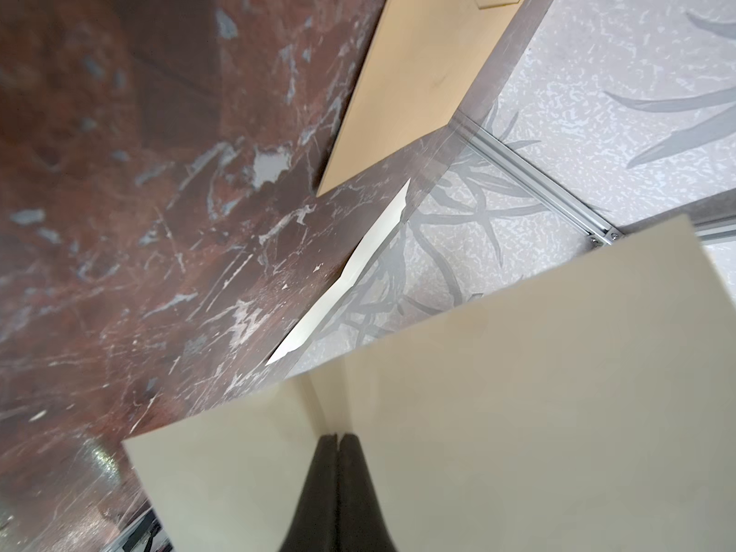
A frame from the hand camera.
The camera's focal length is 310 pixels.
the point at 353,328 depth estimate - 748 mm
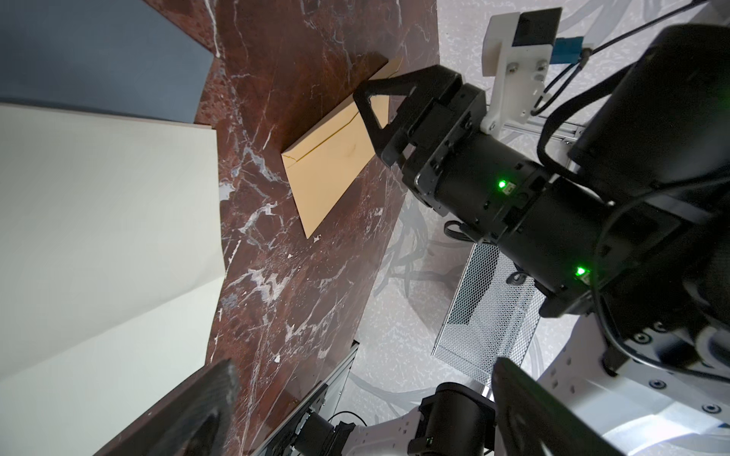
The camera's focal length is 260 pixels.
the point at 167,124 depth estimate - 133 mm
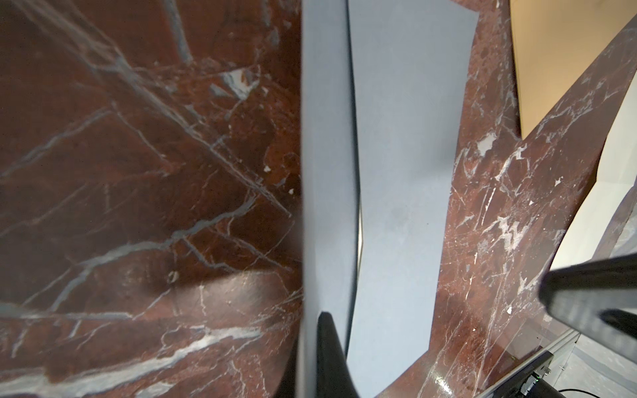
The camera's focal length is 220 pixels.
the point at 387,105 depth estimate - 116 mm
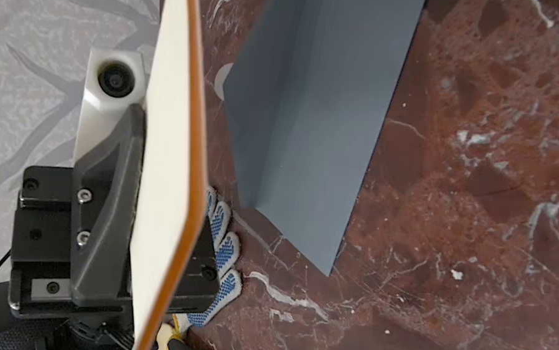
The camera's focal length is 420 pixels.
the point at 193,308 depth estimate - 198 mm
